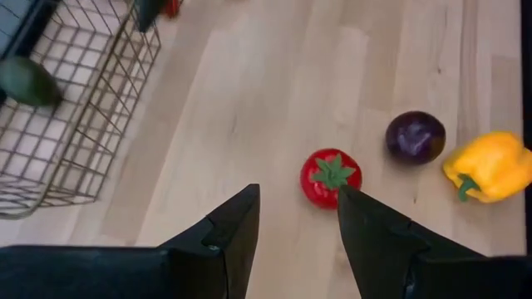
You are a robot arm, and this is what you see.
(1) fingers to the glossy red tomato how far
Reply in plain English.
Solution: 0.179m.
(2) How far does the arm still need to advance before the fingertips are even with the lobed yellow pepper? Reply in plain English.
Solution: Roughly 0.169m ahead of the tips.
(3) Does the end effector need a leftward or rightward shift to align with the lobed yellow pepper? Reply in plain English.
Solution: The lobed yellow pepper? right.
